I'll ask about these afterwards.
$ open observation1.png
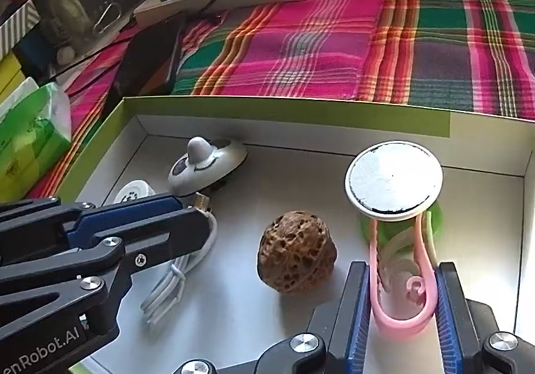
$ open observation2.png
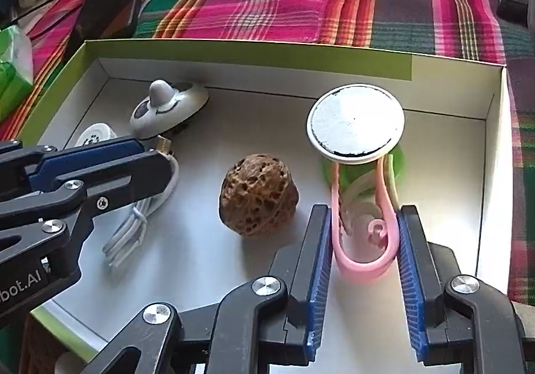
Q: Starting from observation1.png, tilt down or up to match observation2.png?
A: Down
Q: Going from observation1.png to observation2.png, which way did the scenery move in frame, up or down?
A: Up
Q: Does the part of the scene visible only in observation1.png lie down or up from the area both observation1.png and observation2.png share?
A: Up
